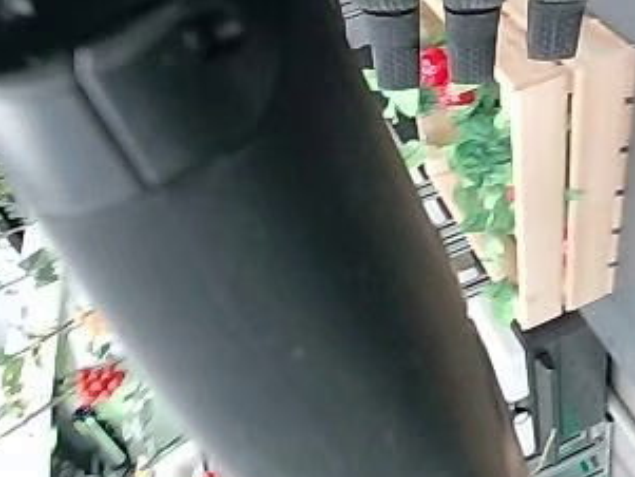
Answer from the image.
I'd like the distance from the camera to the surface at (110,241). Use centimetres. ~5.9 cm
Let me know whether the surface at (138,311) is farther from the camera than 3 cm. yes
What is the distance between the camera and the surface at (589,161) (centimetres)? ~64.6 cm
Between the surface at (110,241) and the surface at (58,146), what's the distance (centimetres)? ~1.0 cm
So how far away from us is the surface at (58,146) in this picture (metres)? ~0.053 m
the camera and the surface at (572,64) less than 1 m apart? yes
